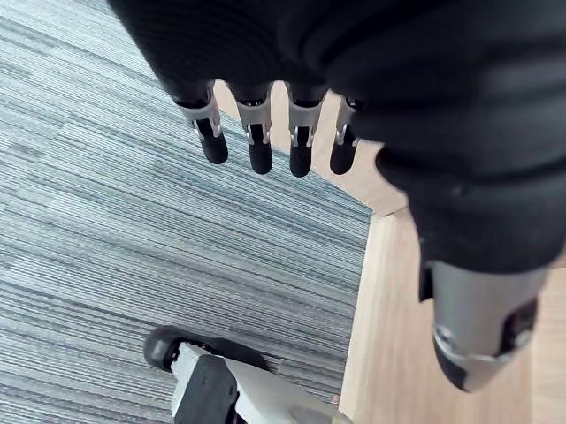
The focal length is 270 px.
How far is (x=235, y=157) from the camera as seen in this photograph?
1.758 ft

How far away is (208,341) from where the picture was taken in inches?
17.00

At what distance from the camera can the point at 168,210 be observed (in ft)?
1.540

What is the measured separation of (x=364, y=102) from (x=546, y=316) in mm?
729

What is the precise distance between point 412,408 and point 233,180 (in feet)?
1.619

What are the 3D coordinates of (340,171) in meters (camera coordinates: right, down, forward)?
(0.030, -0.029, 0.162)

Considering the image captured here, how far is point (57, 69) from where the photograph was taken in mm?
476

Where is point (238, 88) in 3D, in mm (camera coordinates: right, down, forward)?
(-21, -53, 109)

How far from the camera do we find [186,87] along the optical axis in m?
0.090

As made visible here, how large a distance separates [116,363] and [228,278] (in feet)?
0.645

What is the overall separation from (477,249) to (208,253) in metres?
0.464

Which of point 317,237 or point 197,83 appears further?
point 317,237

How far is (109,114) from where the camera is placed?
0.483 m

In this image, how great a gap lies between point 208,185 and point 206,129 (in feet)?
1.277

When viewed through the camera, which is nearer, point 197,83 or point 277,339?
point 197,83

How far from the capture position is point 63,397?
36.0 cm

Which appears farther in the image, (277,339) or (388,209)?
(388,209)

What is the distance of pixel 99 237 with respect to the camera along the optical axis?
42.7cm

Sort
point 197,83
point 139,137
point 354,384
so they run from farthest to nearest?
point 139,137, point 354,384, point 197,83

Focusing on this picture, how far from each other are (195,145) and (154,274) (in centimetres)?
24.9

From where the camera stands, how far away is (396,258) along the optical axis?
1.638 feet

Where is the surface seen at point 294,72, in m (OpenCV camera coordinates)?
(0.001, -0.034, 0.063)

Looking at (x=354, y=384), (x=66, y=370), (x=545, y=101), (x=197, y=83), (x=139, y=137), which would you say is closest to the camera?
(x=545, y=101)
